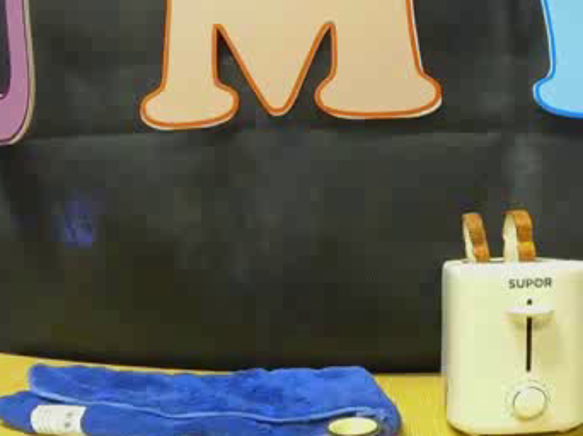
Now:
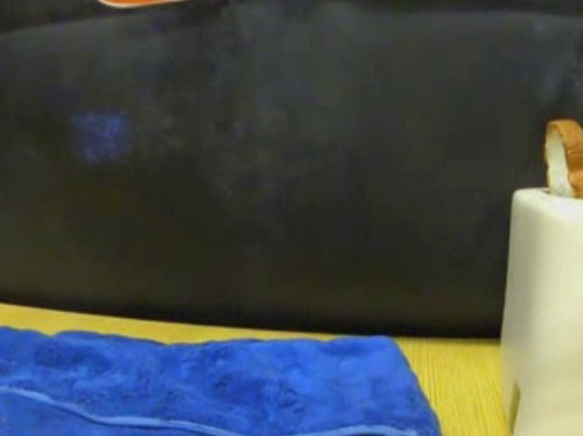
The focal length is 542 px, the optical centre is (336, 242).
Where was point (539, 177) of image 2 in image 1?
[460, 252]
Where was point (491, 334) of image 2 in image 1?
[434, 366]
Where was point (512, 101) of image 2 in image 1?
[441, 197]
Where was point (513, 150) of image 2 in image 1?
[444, 234]
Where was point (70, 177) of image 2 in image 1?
[115, 253]
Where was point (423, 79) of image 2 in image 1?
[378, 183]
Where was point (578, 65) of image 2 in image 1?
[487, 169]
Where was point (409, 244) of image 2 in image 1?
[372, 300]
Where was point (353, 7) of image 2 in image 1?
[329, 132]
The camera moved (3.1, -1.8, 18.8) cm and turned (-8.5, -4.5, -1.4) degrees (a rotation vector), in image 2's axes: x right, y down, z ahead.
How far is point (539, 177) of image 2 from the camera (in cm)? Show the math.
Same point in image 1: (460, 252)
Lens distortion: too large to triangulate
Depth by eye: about 43.9 cm
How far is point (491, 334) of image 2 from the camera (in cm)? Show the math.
Same point in image 1: (434, 366)
Lens distortion: too large to triangulate
Depth by eye: about 50.2 cm
